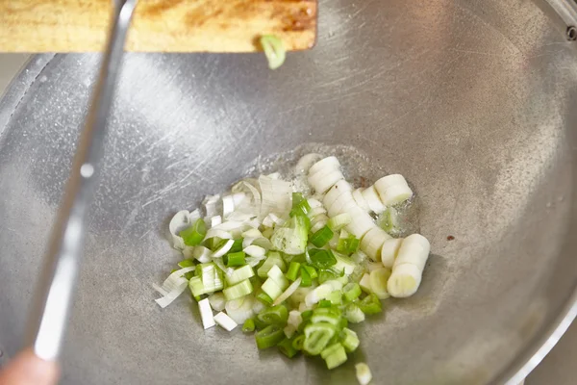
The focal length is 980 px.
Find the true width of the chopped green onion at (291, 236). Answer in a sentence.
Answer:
It measures about 2.0 cm.
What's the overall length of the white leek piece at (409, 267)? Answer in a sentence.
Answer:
It's 3.9 cm long.
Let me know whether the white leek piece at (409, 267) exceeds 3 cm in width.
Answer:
no
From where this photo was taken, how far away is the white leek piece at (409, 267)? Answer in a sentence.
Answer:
It's about 58.4 cm away.
